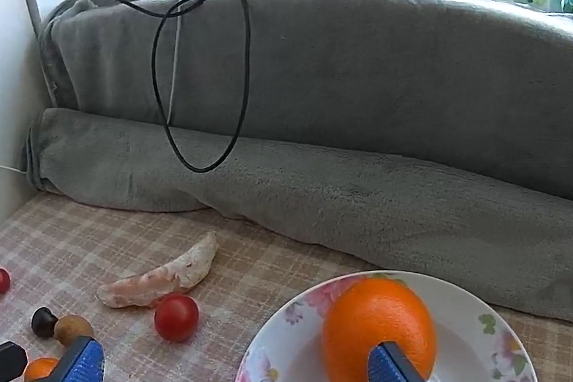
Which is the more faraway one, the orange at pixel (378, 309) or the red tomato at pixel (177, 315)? The red tomato
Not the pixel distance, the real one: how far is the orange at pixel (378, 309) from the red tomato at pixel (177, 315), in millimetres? 133 millimetres
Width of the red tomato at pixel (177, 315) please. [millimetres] 31 millimetres
